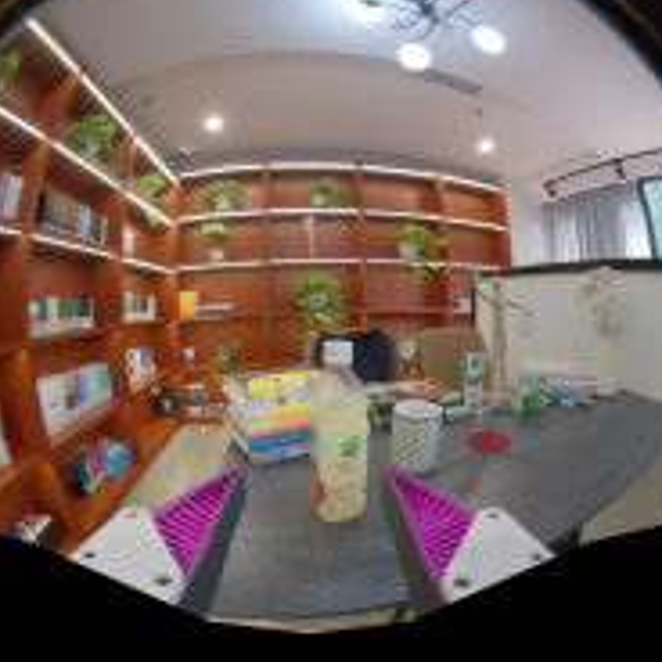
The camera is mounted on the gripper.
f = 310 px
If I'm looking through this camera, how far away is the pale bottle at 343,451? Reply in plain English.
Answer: About 1.0 ft from the camera.
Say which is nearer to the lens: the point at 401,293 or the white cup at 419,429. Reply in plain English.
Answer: The white cup at 419,429 is closest.
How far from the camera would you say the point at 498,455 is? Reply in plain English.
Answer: Somewhere near 1.5 ft.
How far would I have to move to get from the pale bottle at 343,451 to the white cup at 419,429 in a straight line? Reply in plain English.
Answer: Just about 0.5 ft.
